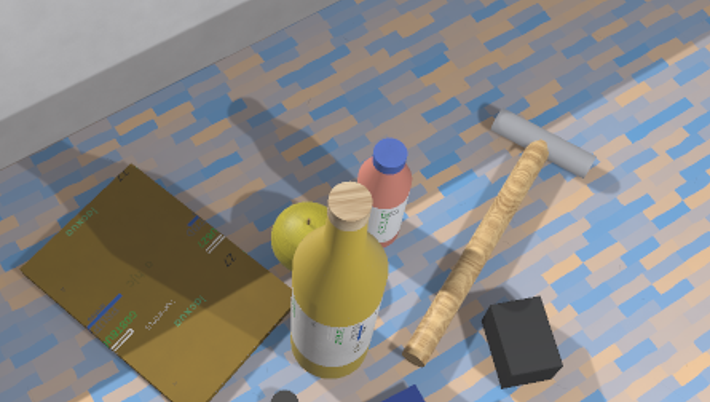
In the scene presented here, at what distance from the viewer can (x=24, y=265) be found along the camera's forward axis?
90.0 centimetres

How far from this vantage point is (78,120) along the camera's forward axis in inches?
46.33

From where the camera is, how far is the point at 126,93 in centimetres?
119.2

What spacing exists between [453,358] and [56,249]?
0.40m

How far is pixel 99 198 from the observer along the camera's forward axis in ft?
3.08

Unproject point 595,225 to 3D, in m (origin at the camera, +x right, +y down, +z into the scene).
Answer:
(0.248, 0.026, 0.977)

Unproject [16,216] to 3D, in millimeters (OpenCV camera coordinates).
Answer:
(-345, 15, 935)

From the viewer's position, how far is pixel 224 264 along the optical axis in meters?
0.92

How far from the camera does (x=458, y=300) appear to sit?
0.91 meters

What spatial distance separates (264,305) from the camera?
89.9 centimetres

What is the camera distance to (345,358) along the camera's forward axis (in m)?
0.83

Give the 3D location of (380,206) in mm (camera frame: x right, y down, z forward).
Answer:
(23, 5, 862)

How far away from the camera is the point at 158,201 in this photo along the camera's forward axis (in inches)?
37.06
